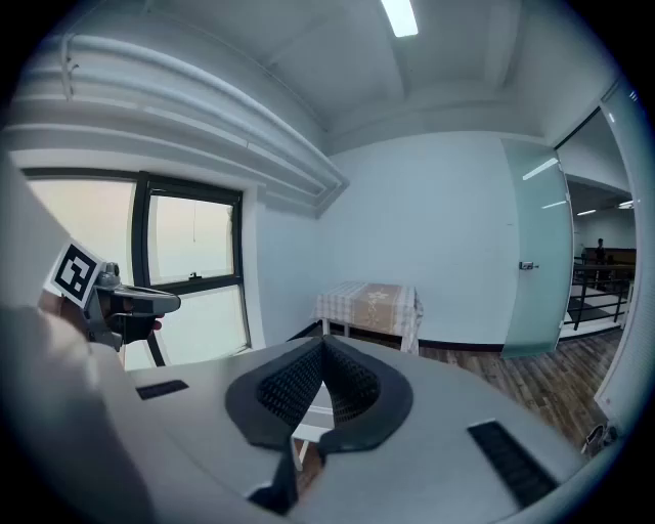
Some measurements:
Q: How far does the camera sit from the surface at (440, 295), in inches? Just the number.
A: 56.2
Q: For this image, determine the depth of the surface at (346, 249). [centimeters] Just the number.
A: 196.4
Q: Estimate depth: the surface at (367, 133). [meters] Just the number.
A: 1.700
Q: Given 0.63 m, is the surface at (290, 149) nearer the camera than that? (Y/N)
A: N
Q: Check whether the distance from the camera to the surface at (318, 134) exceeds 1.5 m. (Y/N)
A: Y
